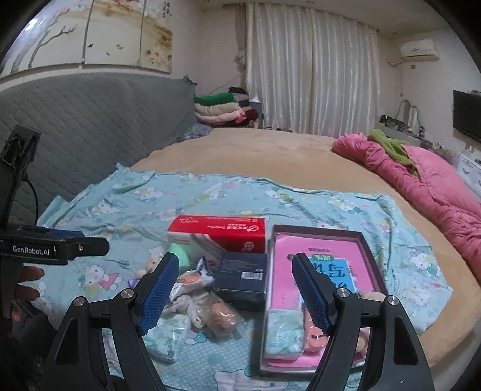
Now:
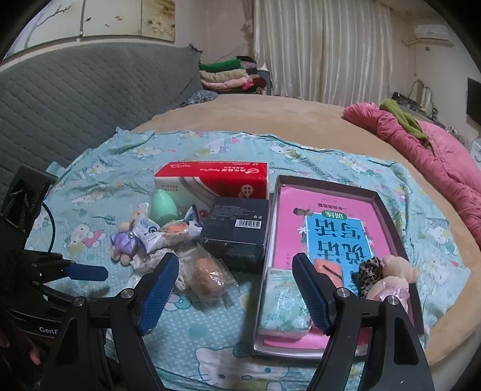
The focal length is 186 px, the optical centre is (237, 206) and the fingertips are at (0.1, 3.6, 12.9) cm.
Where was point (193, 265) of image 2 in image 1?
[209, 309]
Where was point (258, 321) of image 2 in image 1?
[263, 348]
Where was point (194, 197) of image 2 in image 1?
[203, 250]
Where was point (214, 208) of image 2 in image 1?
[223, 262]
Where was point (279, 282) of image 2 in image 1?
[277, 319]
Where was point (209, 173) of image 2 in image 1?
[216, 231]
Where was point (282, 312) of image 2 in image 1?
[281, 341]
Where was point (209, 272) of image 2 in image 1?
[223, 315]
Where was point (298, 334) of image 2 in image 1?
[294, 356]
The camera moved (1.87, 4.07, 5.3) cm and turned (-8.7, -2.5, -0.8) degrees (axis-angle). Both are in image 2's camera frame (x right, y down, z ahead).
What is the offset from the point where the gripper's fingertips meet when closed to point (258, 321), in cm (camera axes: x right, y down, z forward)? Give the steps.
Same point in image 1: (263, 348)
Lens distortion: too large to triangulate
Depth by eye: about 15.1 cm
Right of the camera: about 2.0 cm
Down from the camera: about 10.9 cm
Offset = (right, down, depth) - fingertips = (2.0, 10.9, 15.1) - (0.1, 3.6, 12.9) = (1.9, 7.3, 2.2) cm
Is that point where the fingertips would close? no
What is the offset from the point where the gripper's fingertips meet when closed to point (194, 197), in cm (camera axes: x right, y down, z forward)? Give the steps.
Same point in image 1: (203, 250)
Lens distortion: too large to triangulate
Depth by eye: about 27.2 cm
Right of the camera = (x - centre x) * depth / focal length = (194 - 237) * 27.2 / 186 = -6.3 cm
Down from the camera = (y - centre y) * depth / focal length = (197 - 206) * 27.2 / 186 = -1.3 cm
Offset = (right, down, depth) - fingertips = (-6.3, -1.3, 27.2) - (0.1, 3.6, 12.9) = (-6.4, -4.9, 14.3) cm
Is that point where the fingertips would close? no
